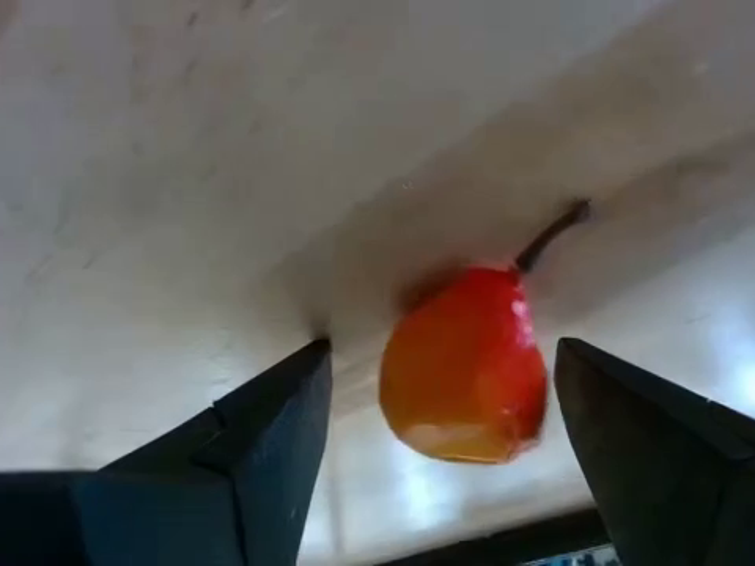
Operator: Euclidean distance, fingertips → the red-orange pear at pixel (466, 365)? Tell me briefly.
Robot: The fingertips are 2.2 centimetres from the red-orange pear at pixel (466, 365).
